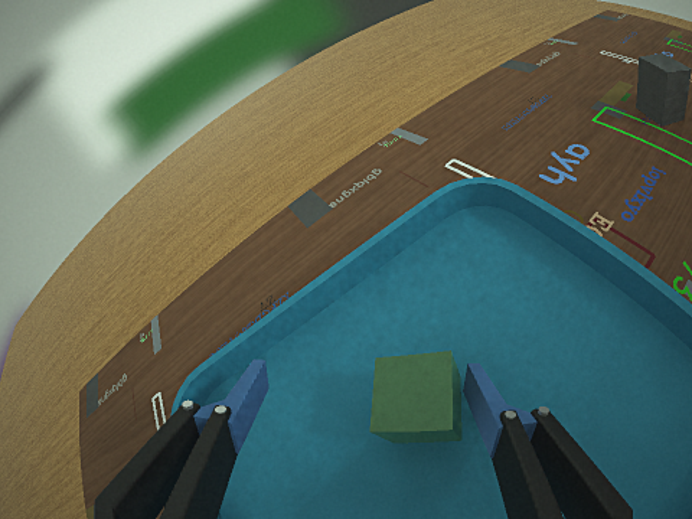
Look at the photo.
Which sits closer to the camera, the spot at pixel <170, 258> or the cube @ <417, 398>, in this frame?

the cube @ <417, 398>

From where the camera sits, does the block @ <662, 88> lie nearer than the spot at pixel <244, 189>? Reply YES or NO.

YES

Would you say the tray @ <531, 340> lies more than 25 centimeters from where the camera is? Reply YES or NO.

NO

